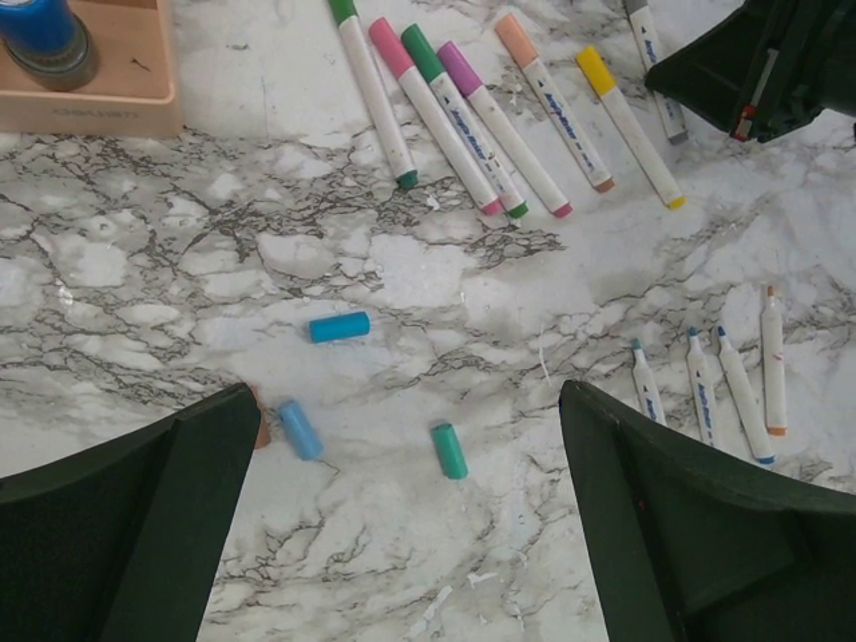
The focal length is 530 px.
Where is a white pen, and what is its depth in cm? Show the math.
Position in the image: (590, 60)
Opposite edges: (583, 50), (678, 207)
Size in pixels = √((678 - 583)² + (207 - 50)²) = 184 px
Physical size ≈ 12.1 cm
Distance from the camera = focal length × physical size / size in pixels = 530 × 12.1 / 184 = 34.9 cm
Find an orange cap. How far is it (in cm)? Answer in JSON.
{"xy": [510, 30], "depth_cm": 31.2}
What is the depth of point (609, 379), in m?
0.346
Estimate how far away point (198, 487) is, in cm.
11.1
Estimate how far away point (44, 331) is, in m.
0.236
